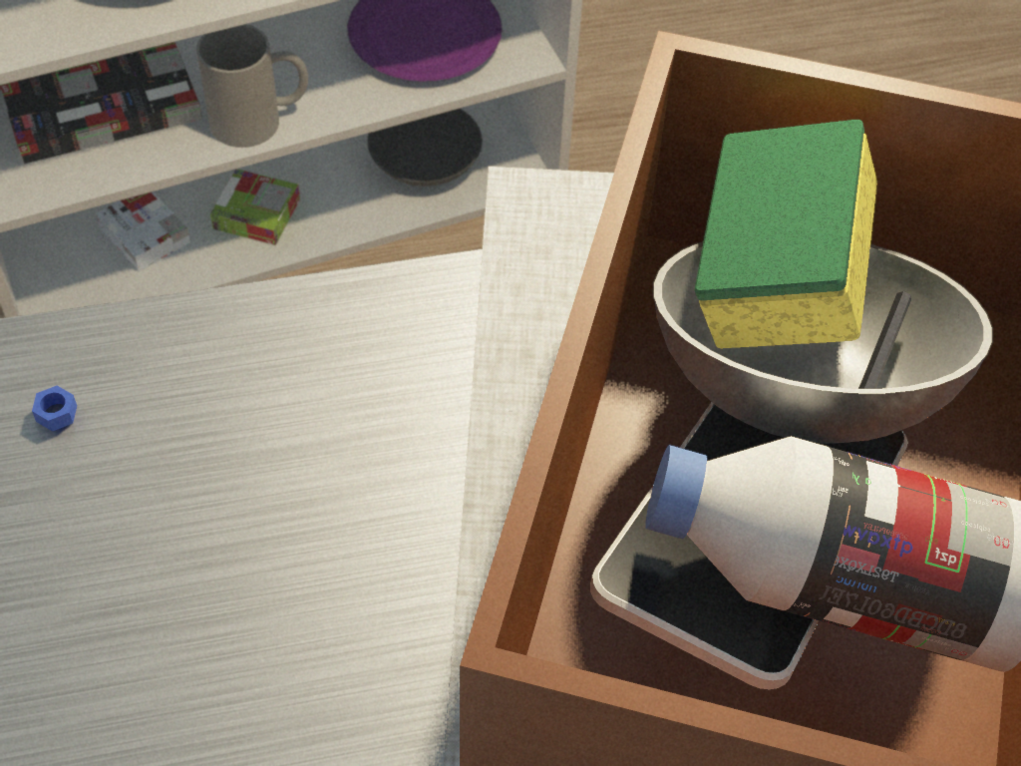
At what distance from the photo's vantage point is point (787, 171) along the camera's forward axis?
0.614m

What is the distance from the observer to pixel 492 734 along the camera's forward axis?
51.2 centimetres

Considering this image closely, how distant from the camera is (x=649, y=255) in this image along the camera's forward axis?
2.390 ft

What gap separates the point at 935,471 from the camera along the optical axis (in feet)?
2.172

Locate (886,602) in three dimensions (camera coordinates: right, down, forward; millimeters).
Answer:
(124, 72, 510)

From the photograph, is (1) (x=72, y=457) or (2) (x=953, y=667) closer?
(2) (x=953, y=667)

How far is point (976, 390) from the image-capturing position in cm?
68.8

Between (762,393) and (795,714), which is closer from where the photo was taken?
(762,393)

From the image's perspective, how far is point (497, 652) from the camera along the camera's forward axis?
0.479 m

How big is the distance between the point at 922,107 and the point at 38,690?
42.1 centimetres

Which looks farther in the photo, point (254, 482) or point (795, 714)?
point (254, 482)

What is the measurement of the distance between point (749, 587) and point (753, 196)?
17.0cm

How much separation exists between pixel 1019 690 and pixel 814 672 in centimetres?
7.7

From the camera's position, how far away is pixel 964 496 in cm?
52.0

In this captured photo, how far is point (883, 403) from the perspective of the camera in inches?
21.68

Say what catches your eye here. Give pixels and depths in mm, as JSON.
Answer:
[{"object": "nut", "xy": [50, 400], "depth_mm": 671}]

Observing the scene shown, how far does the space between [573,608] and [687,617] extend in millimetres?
92

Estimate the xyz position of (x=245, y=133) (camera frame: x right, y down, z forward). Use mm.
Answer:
(-286, -270, 1674)
